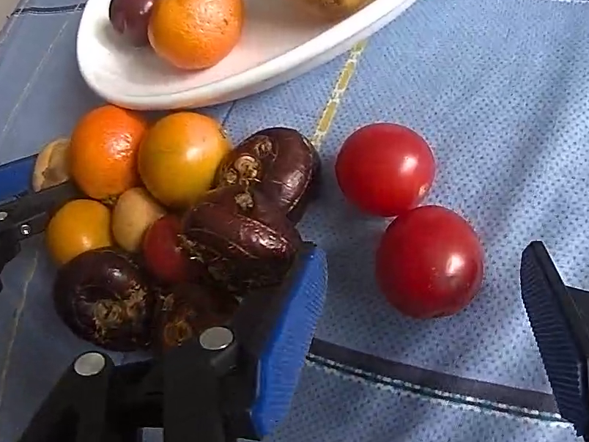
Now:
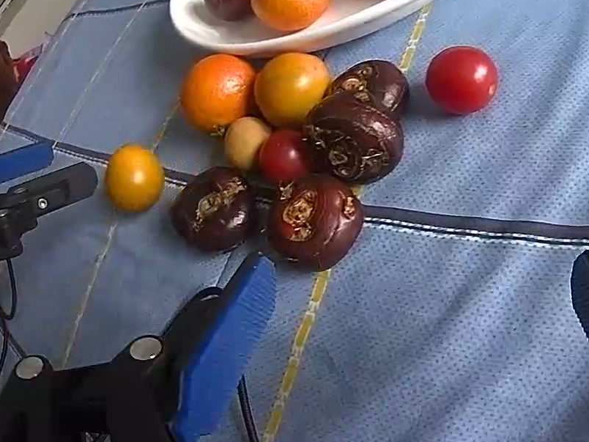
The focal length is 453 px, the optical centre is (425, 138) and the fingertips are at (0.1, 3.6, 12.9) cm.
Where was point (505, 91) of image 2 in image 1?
[447, 181]
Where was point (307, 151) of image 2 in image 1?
[186, 258]
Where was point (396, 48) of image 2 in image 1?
[316, 101]
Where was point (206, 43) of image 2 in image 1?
[101, 85]
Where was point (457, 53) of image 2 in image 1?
[379, 134]
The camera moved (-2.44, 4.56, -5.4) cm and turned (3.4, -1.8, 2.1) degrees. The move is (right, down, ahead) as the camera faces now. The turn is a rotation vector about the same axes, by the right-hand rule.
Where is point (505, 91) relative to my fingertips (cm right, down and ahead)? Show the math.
In image 1: (447, 181)
Lens distortion: small
Without the rotation = (447, 181) rotated by (-3.4, 1.8, -2.1) degrees = (464, 207)
Shift in y = 207 - 91 = 116 px
Pixels from centre = 207 - 138 = 69 px
Depth = (focal length * move down - pixels from centre * move ahead) / shift = (453 * 4.56 - 69 * (-5.4)) / 116 = (2065.68 - (-372.6)) / 116 = 2438.28 / 116 = 21.0 cm
Right of the camera = (x - centre x) * depth / focal length = (505 - 425) * 21.0 / 453 = 3.7 cm
Down from the camera = (y - centre y) * depth / focal length = (91 - 138) * 21.0 / 453 = -2.2 cm
Offset = (right, down, depth) - fingertips = (3.7, -2.2, 21.0) - (0.1, 3.6, 12.9) = (3.6, -5.8, 8.1) cm
If I closed now, would that point be between the fingertips? no
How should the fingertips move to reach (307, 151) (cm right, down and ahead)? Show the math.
In image 1: (186, 258)
Lens distortion: too large to triangulate
Depth: about 19.0 cm
Right of the camera: about -5.1 cm
Down from the camera: about 0.6 cm
Offset = (right, down, depth) - fingertips = (-5.1, 0.6, 19.0) - (0.1, 3.6, 12.9) = (-5.2, -3.0, 6.1) cm
If I closed now, would that point be between the fingertips? no
